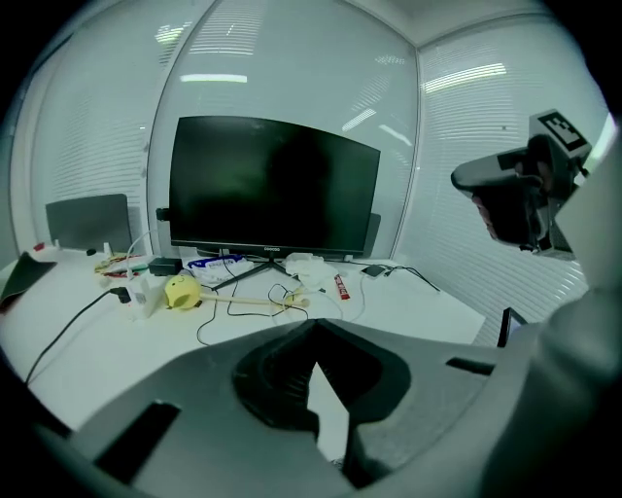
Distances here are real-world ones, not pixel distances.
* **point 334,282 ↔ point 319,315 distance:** 17.2 centimetres
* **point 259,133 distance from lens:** 31.4 centimetres
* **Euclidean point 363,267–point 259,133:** 65.5 centimetres
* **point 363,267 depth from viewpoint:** 67.0 centimetres
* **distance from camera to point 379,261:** 79.1 centimetres
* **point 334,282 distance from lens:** 50.4 centimetres
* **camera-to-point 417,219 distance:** 73.7 centimetres
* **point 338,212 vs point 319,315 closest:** point 319,315
